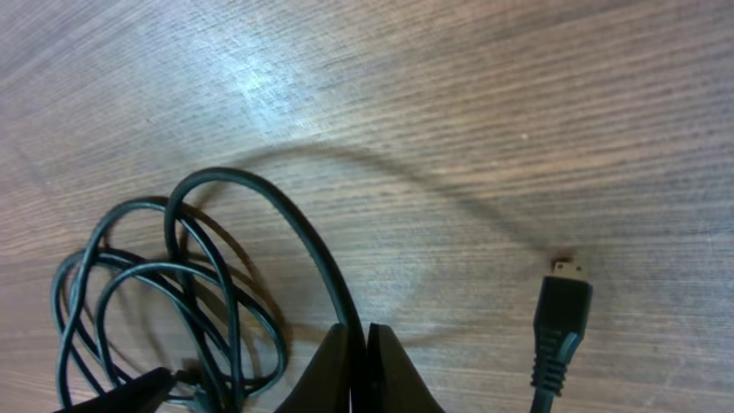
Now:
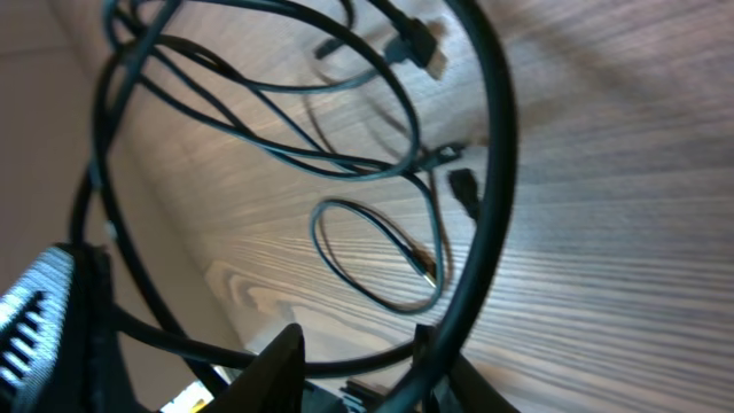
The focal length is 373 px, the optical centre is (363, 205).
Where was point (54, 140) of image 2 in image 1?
out of view
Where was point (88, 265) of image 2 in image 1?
moved
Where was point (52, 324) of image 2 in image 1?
out of view
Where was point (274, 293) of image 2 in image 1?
out of view
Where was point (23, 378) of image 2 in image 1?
out of view
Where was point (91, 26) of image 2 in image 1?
out of view
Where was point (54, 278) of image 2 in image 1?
out of view
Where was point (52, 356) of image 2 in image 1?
out of view
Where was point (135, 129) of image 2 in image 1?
out of view
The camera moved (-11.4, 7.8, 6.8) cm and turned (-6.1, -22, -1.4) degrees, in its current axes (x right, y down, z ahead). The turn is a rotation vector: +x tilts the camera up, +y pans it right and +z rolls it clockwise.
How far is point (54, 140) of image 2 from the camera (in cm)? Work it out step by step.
Match in image 1: out of view, so can't triangulate
Depth ≈ 62.6 cm
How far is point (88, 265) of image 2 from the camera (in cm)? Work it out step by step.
Match in image 1: it moved, so can't triangulate
Depth ≈ 12.3 cm
